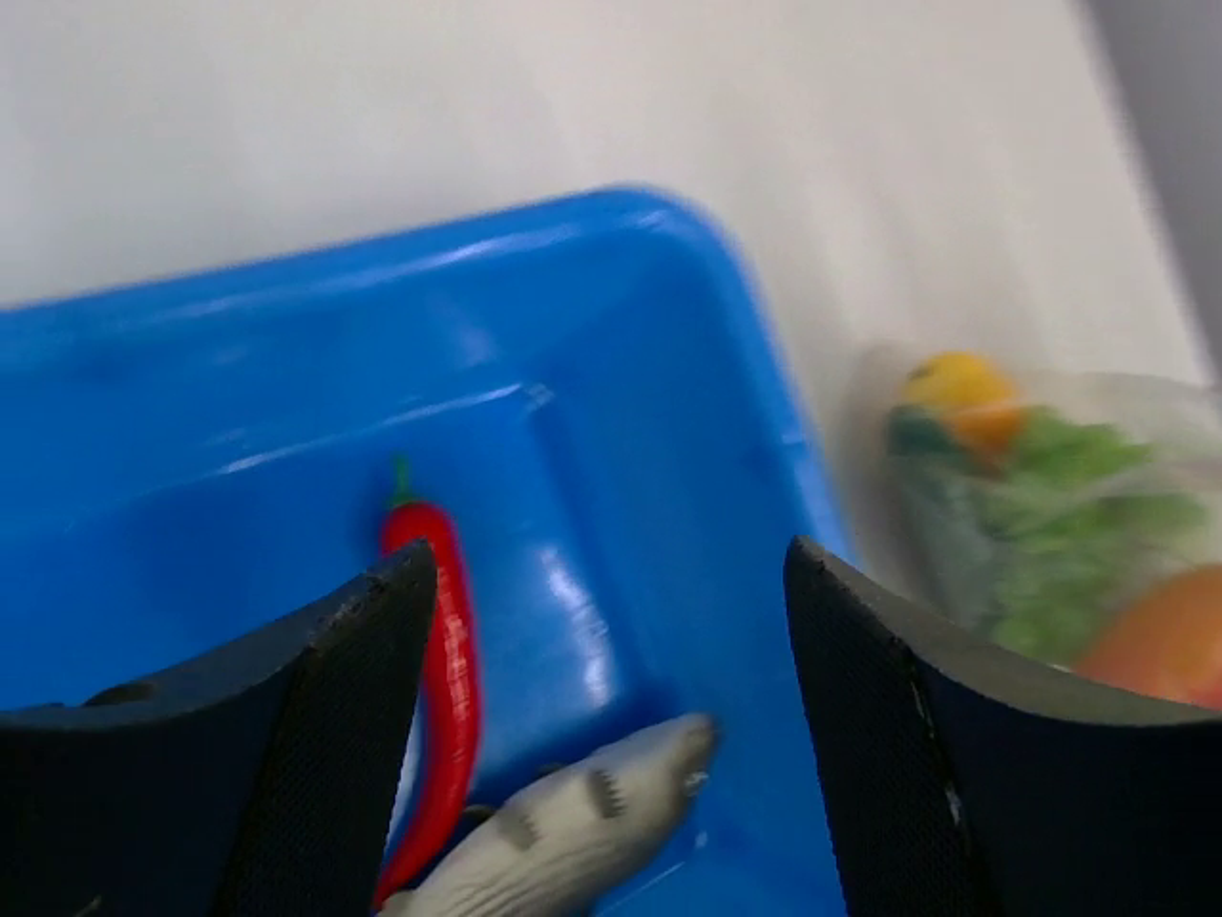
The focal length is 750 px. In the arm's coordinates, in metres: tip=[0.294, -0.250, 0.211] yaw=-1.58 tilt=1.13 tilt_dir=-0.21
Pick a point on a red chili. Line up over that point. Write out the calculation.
Red chili: at (442, 669)
Spot straight below the gripper: (436, 578)
Offset right in the image ≈ 0.000 m
Offset up in the image ≈ -0.037 m
Image right, in the arm's axes = (cos(yaw), sin(yaw)) = (cos(-1.58), sin(-1.58)) = (-0.009, -1.000)
Image up, in the arm's axes = (-sin(yaw), cos(yaw)) = (1.000, -0.009)
Move = offset right · image right + offset up · image up = 0.000 · (-0.009, -1.000) + (-0.037) · (1.000, -0.009) = (-0.037, 0.000) m
New position = tip + move = (0.294, -0.250) + (-0.037, 0.000) = (0.257, -0.250) m
Length of the move = √((-0.037)² + 0.000²) = 0.037 m
Lined up before the move (within 0.02 m)? 0.037 ≥ 0.02, so no
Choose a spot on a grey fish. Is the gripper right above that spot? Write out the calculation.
Grey fish: at (573, 831)
Spot straight below the gripper: (436, 578)
Offset right in the image ≈ 0.052 m
Offset up in the image ≈ -0.101 m
Image right, in the arm's axes = (cos(yaw), sin(yaw)) = (cos(-1.58), sin(-1.58)) = (-0.009, -1.000)
Image up, in the arm's axes = (-sin(yaw), cos(yaw)) = (1.000, -0.009)
Move = offset right · image right + offset up · image up = 0.052 · (-0.009, -1.000) + (-0.101) · (1.000, -0.009) = (-0.101, -0.051) m
New position = tip + move = (0.294, -0.250) + (-0.101, -0.051) = (0.193, -0.301) m
Length of the move = √((-0.101)² + (-0.051)²) = 0.113 m
Lined up (within 0.02 m)? 0.113 ≥ 0.02, so no
